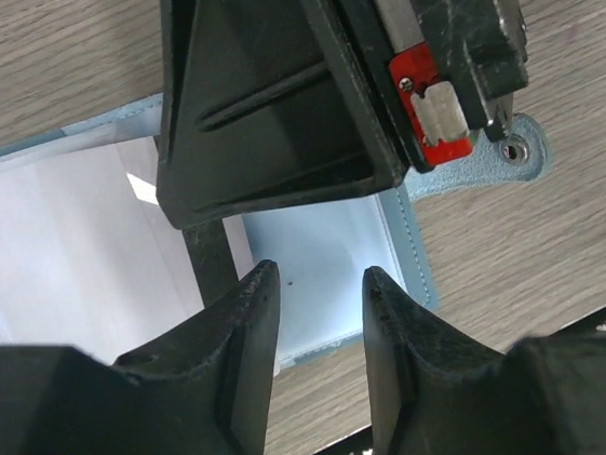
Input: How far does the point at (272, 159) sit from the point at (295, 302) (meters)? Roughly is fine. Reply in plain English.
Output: distance from the point at (295, 302) to the point at (272, 159) is roughly 0.08 m
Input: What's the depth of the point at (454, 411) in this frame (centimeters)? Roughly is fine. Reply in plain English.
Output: The range from the camera to the point at (454, 411) is 5 cm.
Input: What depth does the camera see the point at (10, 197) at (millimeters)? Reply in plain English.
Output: Along the camera's viewing axis, the point at (10, 197) is 142 mm out.
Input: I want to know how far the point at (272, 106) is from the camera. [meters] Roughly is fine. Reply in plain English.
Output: Relative to the camera, the point at (272, 106) sits at a depth of 0.10 m.
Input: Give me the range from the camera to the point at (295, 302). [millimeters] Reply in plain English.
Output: Looking through the camera, the point at (295, 302) is about 169 mm away.
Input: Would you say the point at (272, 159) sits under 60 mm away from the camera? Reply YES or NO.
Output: NO
